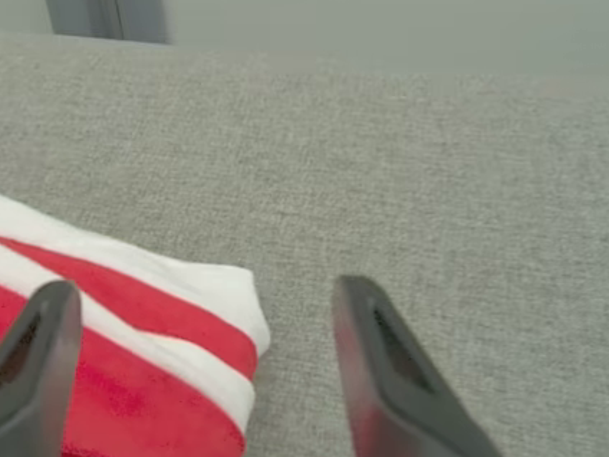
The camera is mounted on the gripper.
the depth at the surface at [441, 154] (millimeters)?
262 millimeters
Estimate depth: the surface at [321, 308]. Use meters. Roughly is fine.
0.21 meters
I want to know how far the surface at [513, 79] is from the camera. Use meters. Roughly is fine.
0.30 meters
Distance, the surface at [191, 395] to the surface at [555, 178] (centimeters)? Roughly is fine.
16 centimeters
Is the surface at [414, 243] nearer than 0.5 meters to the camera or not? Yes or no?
Yes
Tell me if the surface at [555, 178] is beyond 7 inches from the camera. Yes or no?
Yes
